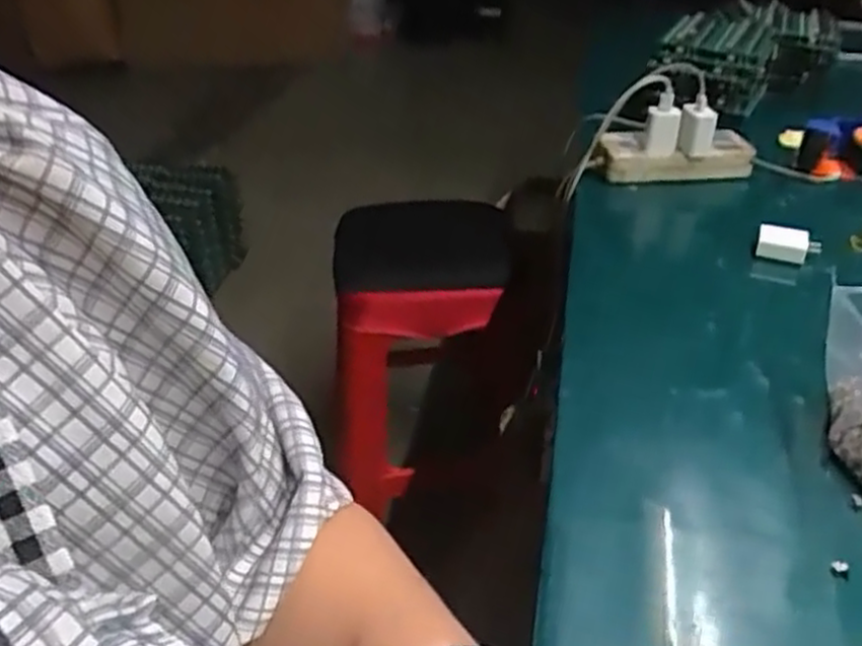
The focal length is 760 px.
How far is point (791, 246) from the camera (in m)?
0.76
